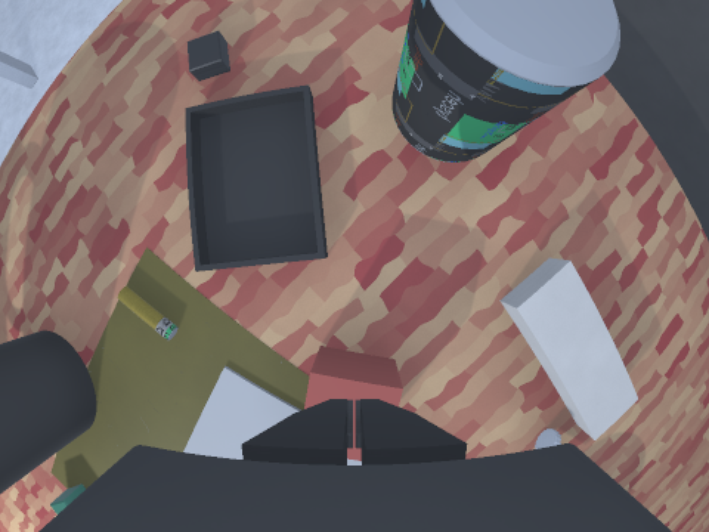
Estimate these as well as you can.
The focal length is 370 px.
The distance between the lens and the spot at pixel (690, 241) is 19.9 centimetres.
Of the block @ (352, 382) and the tray @ (254, 181), the one with the larger depth is the tray.
The scene depth at the mug @ (8, 408) is 13.2 centimetres.
Comparing how far the can @ (495, 68) and the battery @ (146, 314) are from the camera, the nearer is the can.
Between the block @ (352, 382) and the mug @ (8, 408), the distance is 19.9 centimetres.
